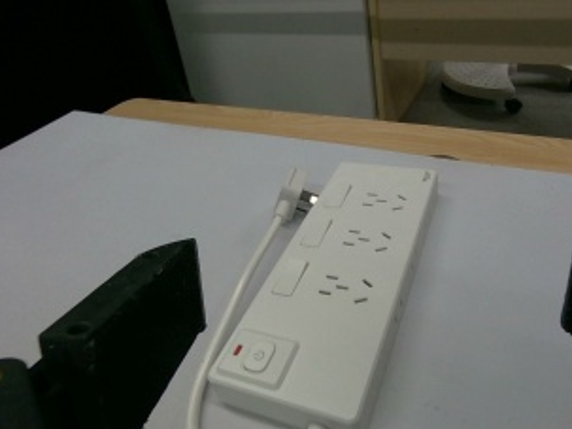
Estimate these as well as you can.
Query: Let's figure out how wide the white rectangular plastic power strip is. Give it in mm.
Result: 87
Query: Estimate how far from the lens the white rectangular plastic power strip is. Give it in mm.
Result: 214
